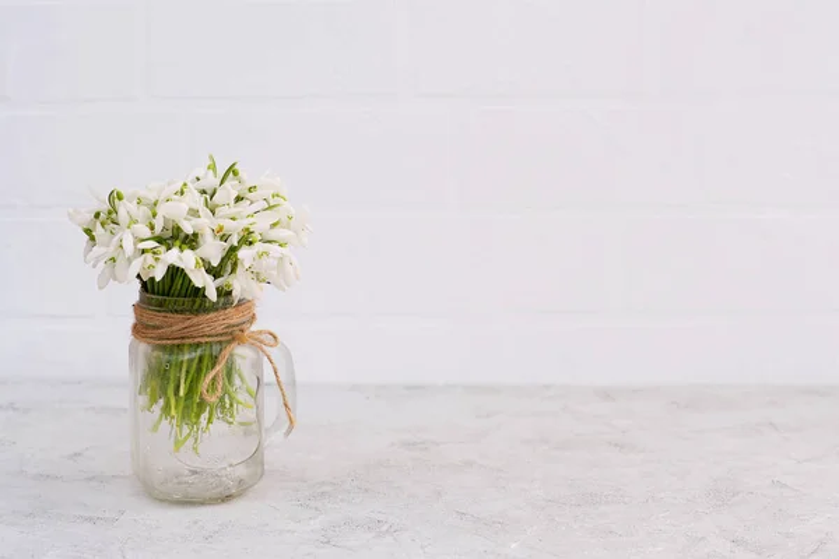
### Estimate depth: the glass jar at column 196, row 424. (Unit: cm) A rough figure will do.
94 cm

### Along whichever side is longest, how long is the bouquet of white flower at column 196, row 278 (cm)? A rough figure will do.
19 cm

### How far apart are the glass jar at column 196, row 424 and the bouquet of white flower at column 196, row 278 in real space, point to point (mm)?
104 mm

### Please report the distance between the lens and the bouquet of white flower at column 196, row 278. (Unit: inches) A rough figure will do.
35 in

